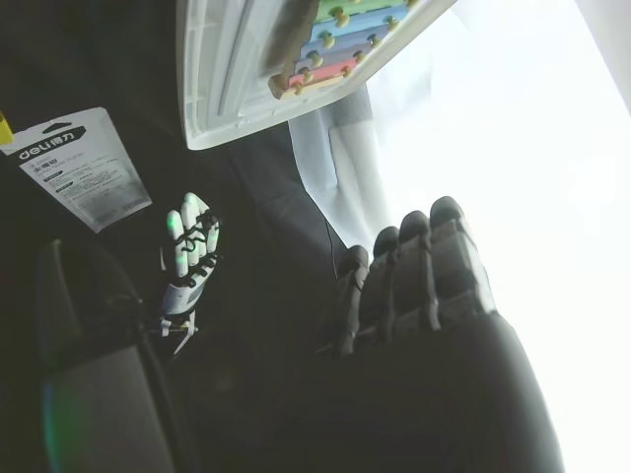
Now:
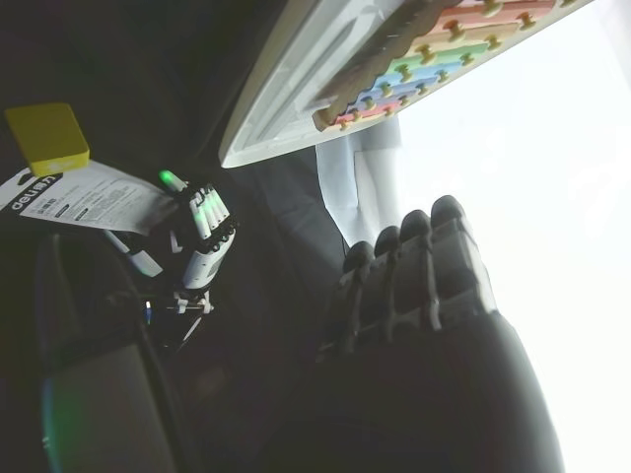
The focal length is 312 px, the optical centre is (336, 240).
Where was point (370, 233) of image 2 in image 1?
[354, 214]
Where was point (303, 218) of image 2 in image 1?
[287, 204]
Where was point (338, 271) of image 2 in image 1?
[328, 258]
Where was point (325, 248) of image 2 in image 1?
[312, 233]
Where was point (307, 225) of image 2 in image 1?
[292, 211]
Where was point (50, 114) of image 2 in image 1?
out of view
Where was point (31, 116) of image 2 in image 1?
out of view
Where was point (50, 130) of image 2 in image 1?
out of view
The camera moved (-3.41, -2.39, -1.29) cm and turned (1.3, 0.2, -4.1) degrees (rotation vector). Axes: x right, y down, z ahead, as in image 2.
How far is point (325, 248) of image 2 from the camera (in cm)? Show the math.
Same point in image 1: (312, 233)
Lens distortion: small
Without the rotation = (312, 233) rotated by (-1.3, -0.2, 4.1) degrees = (311, 238)
Shift in x = 311 − 325 = -14 px
Pixels from centre = 311 − 336 = -25 px
Depth = (focal length × move right − pixels from centre × move ahead) ÷ shift = (312 × (-3.41) − (-25) × (-1.29)) ÷ (-14) = (-1063.92 − 32.25) ÷ (-14) = -1096.17 ÷ (-14) = 78.3 cm
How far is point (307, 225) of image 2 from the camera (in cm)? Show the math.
Same point in image 1: (292, 211)
Lens distortion: small
Without the rotation = (292, 211) rotated by (-1.3, -0.2, 4.1) degrees = (293, 215)
Shift in x = 293 − 307 = -14 px
Pixels from centre = 293 − 336 = -43 px
Depth = (focal length × move right − pixels from centre × move ahead) ÷ shift = (312 × (-3.41) − (-43) × (-1.29)) ÷ (-14) = (-1063.92 − 55.47) ÷ (-14) = -1119.39 ÷ (-14) = 80.0 cm
